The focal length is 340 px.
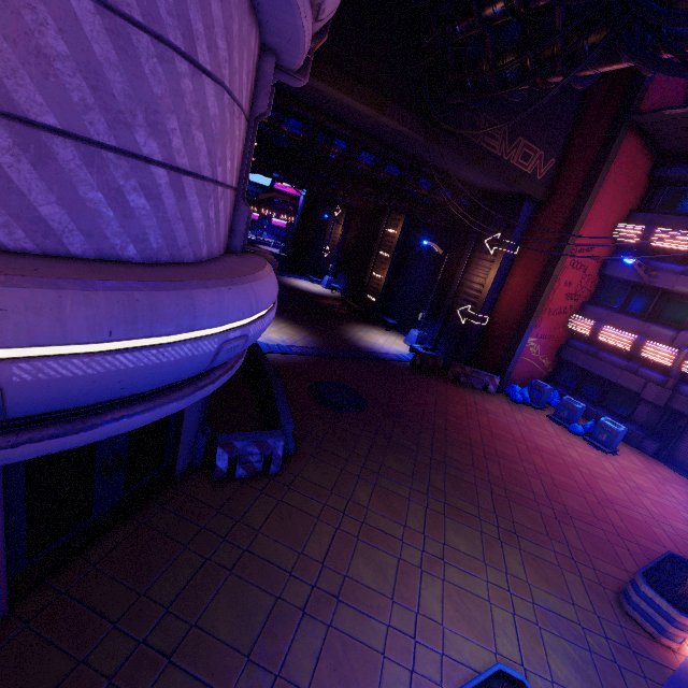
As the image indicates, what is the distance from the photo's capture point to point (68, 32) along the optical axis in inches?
102

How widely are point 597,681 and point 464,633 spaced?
87.7 inches

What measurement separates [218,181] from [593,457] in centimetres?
1615

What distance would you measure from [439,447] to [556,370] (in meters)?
12.5

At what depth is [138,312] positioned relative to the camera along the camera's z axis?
2.95 m

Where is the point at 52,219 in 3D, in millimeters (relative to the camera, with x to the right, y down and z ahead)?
(-2492, -1060, 2938)

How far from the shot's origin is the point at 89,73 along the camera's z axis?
276cm

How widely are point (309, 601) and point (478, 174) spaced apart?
16.3m

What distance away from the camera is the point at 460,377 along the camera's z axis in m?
17.3

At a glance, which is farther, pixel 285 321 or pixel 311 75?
pixel 285 321

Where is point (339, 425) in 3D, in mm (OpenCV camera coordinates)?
(-150, 2509, 10633)

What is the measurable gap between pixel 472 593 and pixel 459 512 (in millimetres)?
2124

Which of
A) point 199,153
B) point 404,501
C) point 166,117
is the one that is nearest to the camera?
point 166,117

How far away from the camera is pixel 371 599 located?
5.84 m

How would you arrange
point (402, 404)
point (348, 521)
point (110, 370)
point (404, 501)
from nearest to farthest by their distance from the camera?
1. point (110, 370)
2. point (348, 521)
3. point (404, 501)
4. point (402, 404)

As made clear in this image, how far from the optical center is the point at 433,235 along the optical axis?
22297mm

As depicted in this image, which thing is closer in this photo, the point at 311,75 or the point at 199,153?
the point at 199,153

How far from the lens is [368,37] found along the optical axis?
33.7 ft

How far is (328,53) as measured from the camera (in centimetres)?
991

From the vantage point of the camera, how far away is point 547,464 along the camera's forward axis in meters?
12.0

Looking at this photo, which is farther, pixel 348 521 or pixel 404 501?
pixel 404 501

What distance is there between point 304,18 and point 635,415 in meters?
20.1

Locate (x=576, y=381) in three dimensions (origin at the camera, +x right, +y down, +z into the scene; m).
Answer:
(12.70, 2.02, 18.77)
